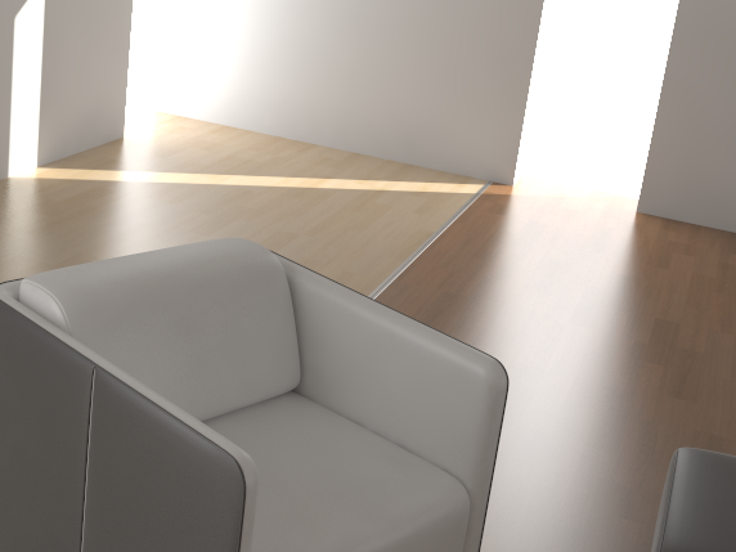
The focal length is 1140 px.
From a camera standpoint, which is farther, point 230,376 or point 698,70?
point 698,70

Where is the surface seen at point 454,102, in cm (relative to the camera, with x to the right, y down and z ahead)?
(49, -99, 643)

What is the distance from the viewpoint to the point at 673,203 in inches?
244

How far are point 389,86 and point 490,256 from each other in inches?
66.6

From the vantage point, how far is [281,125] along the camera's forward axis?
6.82m

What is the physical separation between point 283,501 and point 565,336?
7.44 feet

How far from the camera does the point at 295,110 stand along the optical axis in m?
6.76

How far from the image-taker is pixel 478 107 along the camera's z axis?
6.39 meters

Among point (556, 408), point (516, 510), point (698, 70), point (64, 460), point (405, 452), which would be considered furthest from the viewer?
point (698, 70)

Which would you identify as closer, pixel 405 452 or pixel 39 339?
pixel 39 339

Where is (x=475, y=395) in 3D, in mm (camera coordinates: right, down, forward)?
(235, 260, 2511)

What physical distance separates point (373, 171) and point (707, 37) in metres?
1.93

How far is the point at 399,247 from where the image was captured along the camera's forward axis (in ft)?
17.0

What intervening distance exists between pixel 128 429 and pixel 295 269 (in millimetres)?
801

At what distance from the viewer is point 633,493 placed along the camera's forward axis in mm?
3378

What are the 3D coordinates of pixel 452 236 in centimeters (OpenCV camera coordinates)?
(40, -19, 545)

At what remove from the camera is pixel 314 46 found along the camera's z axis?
21.7 feet

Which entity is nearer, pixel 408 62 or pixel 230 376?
pixel 230 376

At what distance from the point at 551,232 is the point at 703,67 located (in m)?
1.24

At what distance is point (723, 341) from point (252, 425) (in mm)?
2555

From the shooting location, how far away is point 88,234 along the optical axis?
15.9 ft

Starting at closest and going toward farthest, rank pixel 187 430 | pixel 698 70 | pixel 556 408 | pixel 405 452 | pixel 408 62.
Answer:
pixel 187 430 < pixel 405 452 < pixel 556 408 < pixel 698 70 < pixel 408 62

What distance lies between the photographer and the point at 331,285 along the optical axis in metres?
2.81
